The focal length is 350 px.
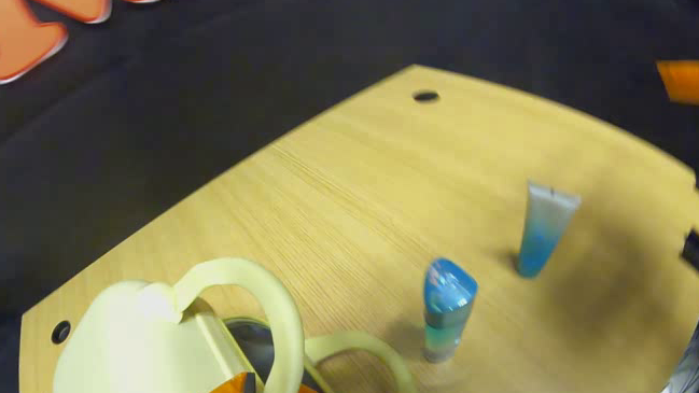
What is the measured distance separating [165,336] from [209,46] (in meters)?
0.538

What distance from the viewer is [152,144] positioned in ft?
1.686

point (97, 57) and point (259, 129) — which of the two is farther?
point (259, 129)

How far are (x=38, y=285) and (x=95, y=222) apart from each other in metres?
0.208

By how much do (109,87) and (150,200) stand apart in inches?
9.96

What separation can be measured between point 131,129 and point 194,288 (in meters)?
0.479

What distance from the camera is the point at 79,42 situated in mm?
355

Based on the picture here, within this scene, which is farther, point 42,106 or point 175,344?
point 42,106

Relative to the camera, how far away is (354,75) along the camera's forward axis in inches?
28.66

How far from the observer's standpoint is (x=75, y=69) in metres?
0.366

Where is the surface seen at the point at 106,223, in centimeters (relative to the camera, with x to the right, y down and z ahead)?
(-43.9, 4.7, 51.2)

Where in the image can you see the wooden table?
(576,356)

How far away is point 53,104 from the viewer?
1.186 ft

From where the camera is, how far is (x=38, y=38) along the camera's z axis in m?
0.305

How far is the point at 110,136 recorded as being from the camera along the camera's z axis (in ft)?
1.493

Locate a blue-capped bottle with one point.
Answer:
[447, 309]

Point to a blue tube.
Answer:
(542,229)

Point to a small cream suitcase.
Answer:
(113, 378)

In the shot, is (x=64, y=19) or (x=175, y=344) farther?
(x=64, y=19)

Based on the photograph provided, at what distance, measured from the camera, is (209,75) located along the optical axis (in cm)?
52.7

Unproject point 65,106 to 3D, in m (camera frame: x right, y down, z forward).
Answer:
(-0.414, -0.177, 0.377)
